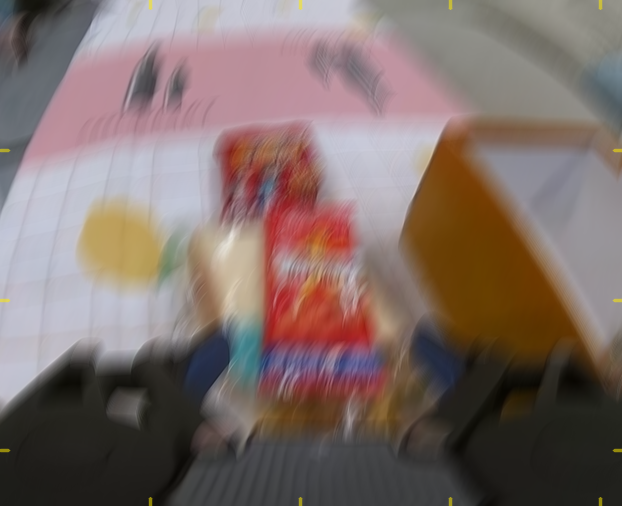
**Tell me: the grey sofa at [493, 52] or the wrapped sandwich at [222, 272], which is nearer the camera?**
wrapped sandwich

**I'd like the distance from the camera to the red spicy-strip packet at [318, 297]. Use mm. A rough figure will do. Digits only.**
201

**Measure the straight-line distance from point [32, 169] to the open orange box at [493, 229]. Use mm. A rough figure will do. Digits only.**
441

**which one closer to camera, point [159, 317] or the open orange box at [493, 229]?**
open orange box at [493, 229]

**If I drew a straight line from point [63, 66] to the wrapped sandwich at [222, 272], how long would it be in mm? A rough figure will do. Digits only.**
1722

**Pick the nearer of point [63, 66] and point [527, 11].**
point [527, 11]

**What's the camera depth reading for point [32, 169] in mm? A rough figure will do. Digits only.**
317

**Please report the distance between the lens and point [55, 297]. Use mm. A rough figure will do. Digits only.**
240

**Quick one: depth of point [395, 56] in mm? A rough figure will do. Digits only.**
542

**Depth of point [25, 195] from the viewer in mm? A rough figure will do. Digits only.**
296

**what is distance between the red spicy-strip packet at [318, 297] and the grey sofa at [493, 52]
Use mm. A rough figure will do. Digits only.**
743

